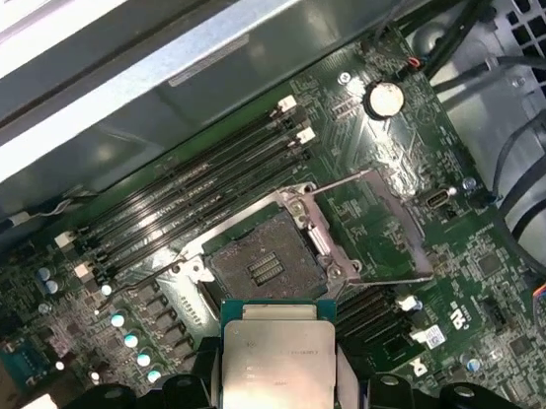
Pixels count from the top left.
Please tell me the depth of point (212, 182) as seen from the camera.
0.235 metres
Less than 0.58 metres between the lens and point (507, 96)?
Yes
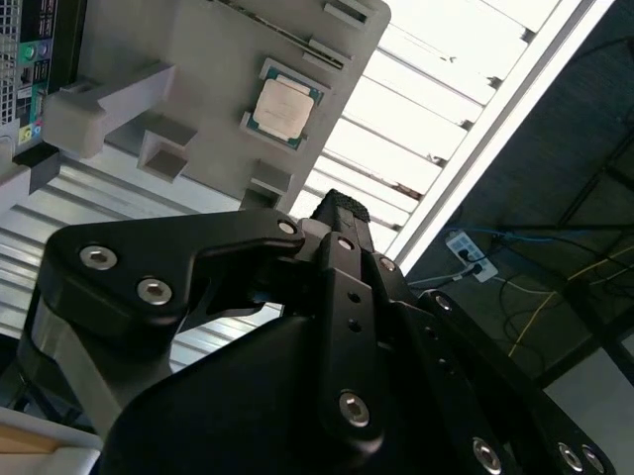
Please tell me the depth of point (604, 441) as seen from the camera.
1.388 metres
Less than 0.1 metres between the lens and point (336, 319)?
Yes
